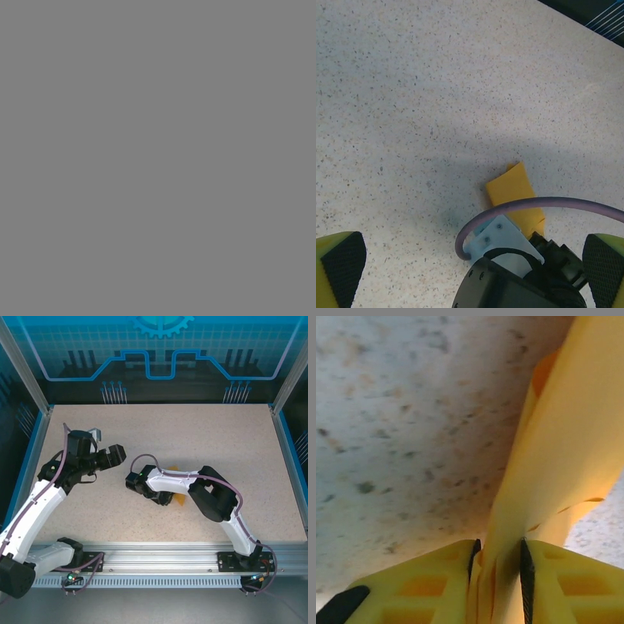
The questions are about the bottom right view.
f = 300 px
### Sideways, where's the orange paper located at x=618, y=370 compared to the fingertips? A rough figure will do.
I'd say 4 cm right.

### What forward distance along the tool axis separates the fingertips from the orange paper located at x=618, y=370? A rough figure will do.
Roughly 2 cm ahead of the tips.

